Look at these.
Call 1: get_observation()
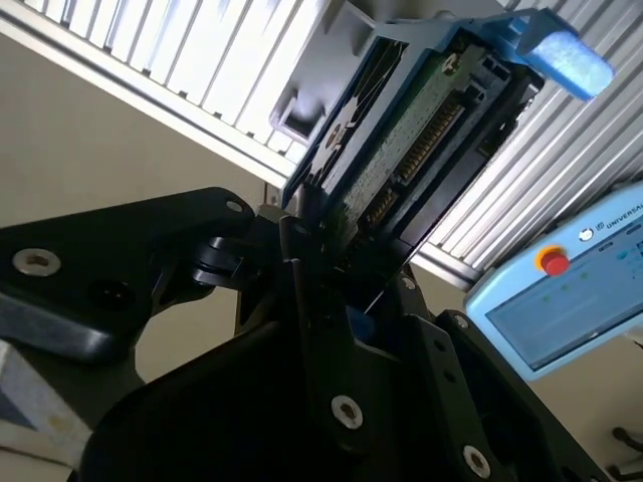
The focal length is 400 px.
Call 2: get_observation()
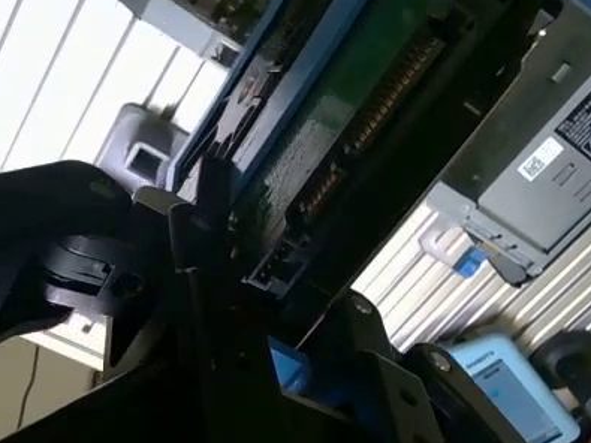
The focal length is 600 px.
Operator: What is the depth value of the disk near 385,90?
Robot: ~11.3 cm
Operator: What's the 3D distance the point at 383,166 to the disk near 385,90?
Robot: ~1.4 cm
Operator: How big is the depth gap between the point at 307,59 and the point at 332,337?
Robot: ~2.5 cm
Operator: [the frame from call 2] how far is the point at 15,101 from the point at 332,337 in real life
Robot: ~43.5 cm
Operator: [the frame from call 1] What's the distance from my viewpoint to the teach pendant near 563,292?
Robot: ~52.5 cm
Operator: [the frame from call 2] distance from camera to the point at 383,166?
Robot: ~11.5 cm
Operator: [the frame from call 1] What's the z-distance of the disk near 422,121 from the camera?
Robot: ~11.4 cm
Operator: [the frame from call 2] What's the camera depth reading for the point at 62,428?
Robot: ~6.9 cm
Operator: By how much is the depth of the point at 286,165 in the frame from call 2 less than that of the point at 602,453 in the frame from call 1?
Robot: 208.0 cm
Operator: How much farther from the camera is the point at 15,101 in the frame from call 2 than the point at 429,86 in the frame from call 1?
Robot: 34.7 cm
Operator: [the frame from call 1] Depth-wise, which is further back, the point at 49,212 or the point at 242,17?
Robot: the point at 49,212
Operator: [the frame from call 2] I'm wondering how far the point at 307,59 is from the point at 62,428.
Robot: ~10.6 cm
